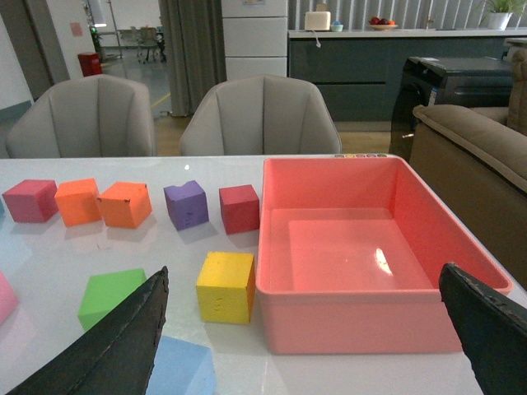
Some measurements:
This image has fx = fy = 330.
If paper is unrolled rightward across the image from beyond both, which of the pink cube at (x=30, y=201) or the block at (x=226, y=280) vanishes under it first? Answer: the pink cube
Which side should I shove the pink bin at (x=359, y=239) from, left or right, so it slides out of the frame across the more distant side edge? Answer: right
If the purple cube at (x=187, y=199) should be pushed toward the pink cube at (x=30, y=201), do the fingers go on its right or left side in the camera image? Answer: right
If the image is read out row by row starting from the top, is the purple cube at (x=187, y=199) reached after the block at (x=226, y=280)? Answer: no
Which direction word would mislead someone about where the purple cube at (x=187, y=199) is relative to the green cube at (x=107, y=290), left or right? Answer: left
